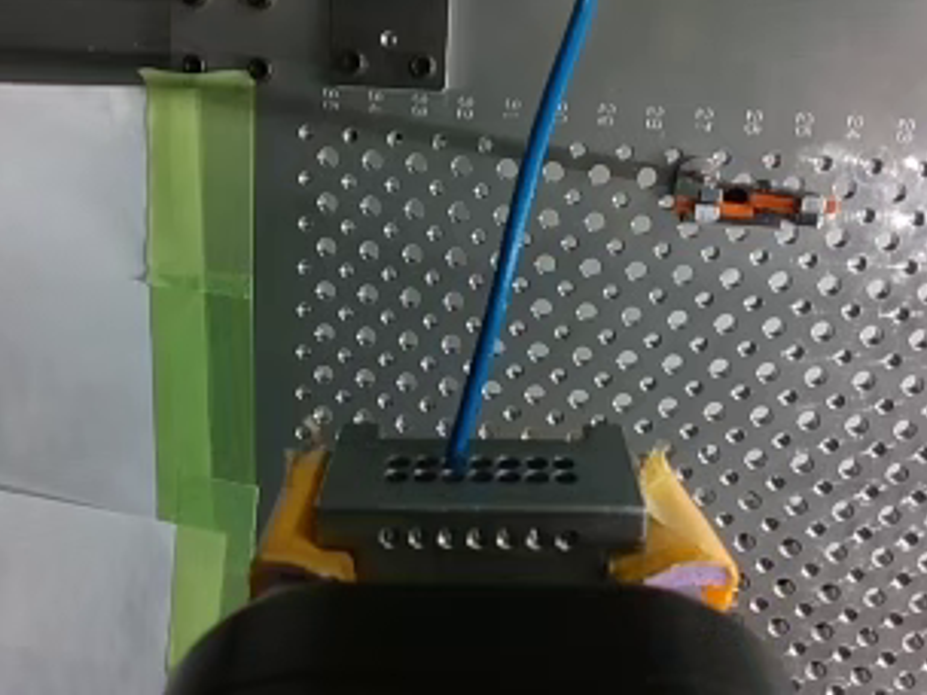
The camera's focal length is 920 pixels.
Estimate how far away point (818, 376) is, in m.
0.404
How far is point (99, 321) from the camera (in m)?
0.442
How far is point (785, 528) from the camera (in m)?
0.418
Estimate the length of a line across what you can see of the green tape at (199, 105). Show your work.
Physical size ≈ 4.8 cm
Edge pixels: (155, 368), (252, 367)
Apparent size = √((252 - 155)² + (368 - 367)²) = 97 px
